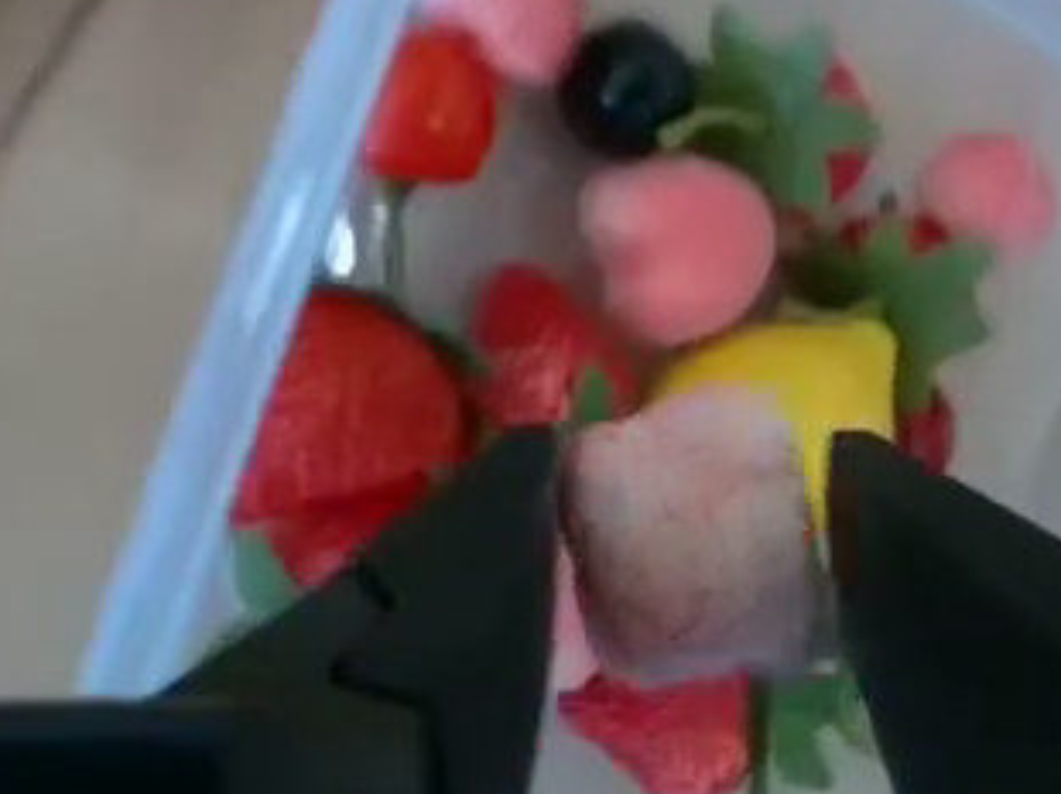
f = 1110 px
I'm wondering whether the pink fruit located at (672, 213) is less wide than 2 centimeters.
No

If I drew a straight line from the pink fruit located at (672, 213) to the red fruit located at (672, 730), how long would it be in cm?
9 centimeters

